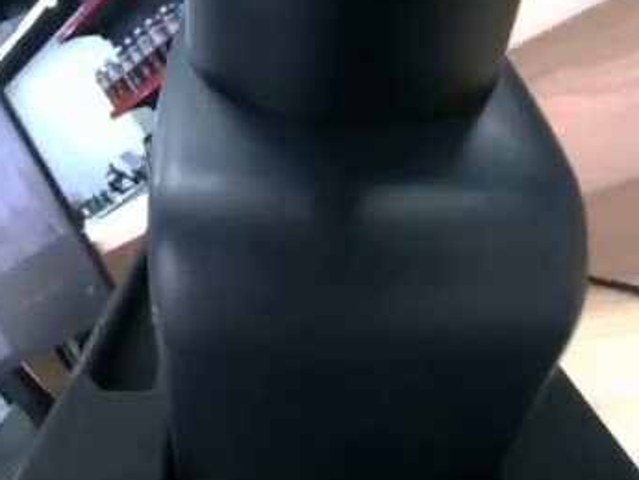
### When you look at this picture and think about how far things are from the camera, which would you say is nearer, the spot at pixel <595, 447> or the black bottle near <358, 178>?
The black bottle near <358, 178>

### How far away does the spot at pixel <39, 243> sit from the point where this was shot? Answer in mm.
647 mm

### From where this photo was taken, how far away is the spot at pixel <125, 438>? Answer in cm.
7.4 cm

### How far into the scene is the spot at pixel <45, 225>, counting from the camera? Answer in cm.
64.0 cm

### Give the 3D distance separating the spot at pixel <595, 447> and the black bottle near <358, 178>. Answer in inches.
2.1 in

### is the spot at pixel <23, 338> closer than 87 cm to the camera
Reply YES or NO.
YES

